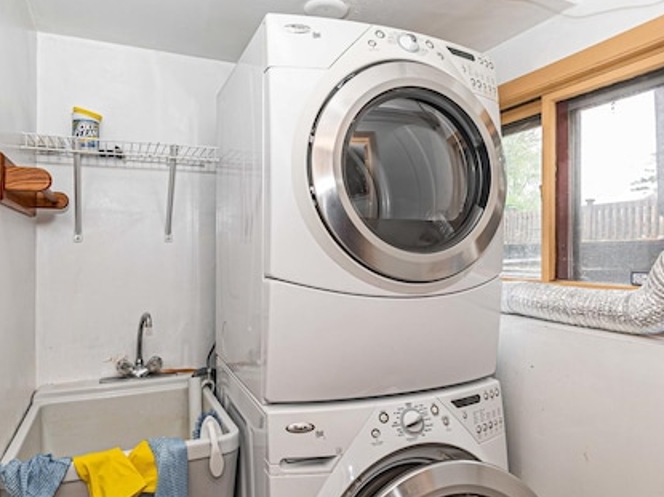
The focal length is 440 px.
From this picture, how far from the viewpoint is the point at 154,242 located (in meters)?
2.04

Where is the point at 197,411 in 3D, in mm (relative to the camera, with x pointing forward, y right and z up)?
(1818, -563, -680)

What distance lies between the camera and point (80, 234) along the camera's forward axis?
6.26ft

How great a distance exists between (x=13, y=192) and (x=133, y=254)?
2.36 ft

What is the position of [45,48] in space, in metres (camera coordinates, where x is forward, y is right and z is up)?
(1.88, -1.24, 0.86)

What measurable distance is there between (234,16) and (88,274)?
1.25m

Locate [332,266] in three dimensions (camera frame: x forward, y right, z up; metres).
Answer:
(1.20, 0.00, -0.05)

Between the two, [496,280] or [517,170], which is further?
[517,170]

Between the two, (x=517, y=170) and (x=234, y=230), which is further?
(x=517, y=170)

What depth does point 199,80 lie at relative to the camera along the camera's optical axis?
2.14 metres

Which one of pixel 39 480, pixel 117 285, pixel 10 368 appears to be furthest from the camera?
pixel 117 285

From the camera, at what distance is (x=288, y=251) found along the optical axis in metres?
1.18

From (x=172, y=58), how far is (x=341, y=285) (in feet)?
5.11

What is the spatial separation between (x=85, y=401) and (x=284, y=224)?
4.09 ft

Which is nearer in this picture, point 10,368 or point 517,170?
point 10,368

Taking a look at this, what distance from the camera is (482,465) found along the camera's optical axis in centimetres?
117

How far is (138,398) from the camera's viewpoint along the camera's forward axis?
1.84 meters

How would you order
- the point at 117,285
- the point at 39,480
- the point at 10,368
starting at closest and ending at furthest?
1. the point at 39,480
2. the point at 10,368
3. the point at 117,285

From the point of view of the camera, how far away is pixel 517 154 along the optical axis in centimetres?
200

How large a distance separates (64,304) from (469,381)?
1672mm

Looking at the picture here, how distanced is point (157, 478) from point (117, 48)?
1.81m

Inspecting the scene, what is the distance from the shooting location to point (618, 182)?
5.15ft

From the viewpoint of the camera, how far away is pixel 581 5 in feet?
5.35
